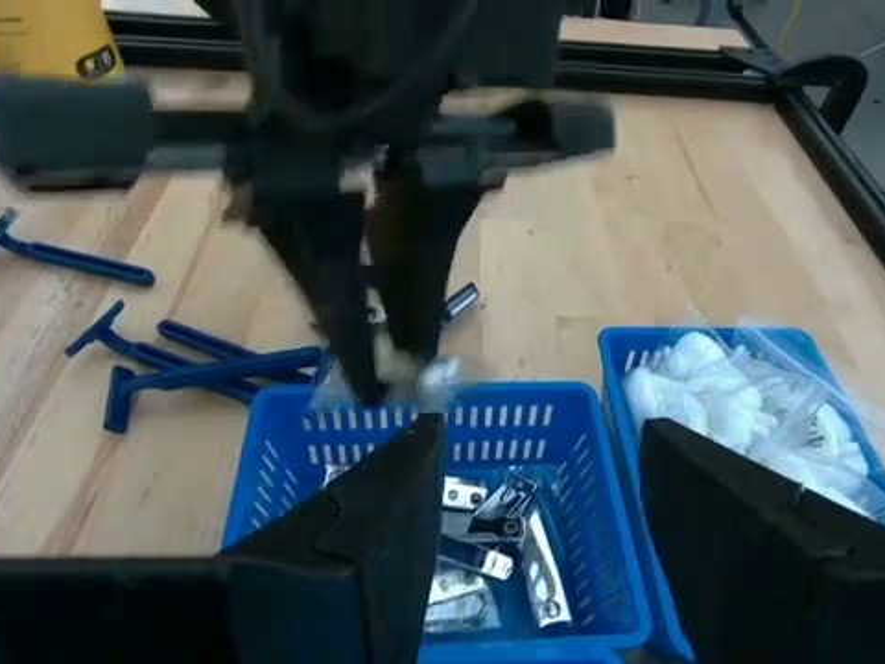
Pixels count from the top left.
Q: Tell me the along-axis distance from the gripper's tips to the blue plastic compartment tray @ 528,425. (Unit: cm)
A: 15.6
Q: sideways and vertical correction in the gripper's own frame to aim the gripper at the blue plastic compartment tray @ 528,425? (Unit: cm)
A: 1.2 right, 8.5 down
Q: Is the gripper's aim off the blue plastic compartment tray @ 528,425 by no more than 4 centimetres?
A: nope
